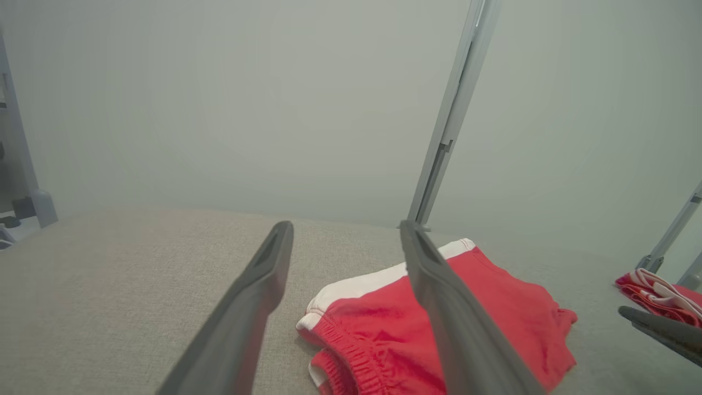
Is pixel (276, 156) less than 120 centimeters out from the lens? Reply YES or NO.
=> YES
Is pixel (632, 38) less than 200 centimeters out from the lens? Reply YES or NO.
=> YES
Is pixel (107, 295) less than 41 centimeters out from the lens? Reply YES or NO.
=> YES
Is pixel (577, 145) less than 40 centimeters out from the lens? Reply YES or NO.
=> NO
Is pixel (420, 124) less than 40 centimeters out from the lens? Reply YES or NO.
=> NO
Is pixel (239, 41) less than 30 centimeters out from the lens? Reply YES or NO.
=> NO
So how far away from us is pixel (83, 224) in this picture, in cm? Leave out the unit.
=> 34.2
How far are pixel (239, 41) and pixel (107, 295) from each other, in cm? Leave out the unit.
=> 53.8
